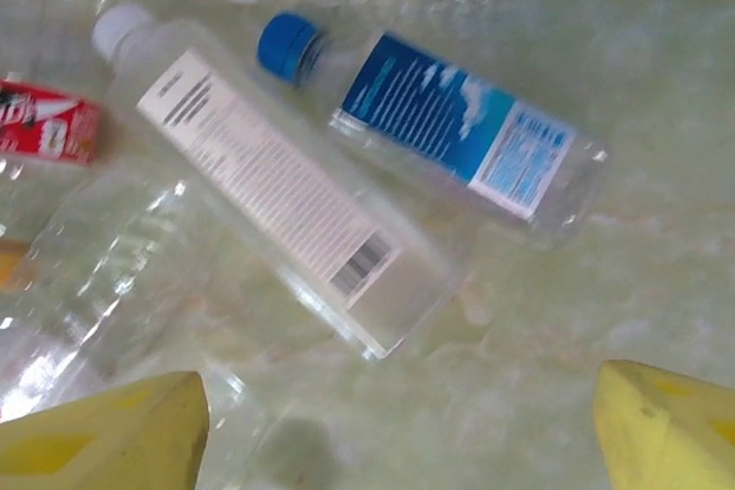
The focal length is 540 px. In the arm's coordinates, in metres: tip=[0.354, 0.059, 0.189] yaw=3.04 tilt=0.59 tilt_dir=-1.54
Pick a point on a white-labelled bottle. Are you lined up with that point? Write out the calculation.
White-labelled bottle: pixel (273, 195)
Spot straight below the gripper: (426, 318)
Offset right in the image ≈ -0.060 m
Offset up in the image ≈ 0.050 m
Image right, in the arm's axes = (cos(yaw), sin(yaw)) = (cos(3.04), sin(3.04)) = (-0.995, 0.101)
Image up, in the arm's axes = (-sin(yaw), cos(yaw)) = (-0.101, -0.995)
Move = offset right * image right + offset up * image up = -0.060 * (-0.995, 0.101) + 0.050 * (-0.101, -0.995) = (0.055, -0.056) m
Goal = tip + move = (0.354, 0.059) + (0.055, -0.056) = (0.409, 0.003) m
Length of the move = sqrt(0.055^2 + (-0.056)^2) = 0.078 m
Lined up (within 0.02 m)? 0.078 >= 0.02, so no
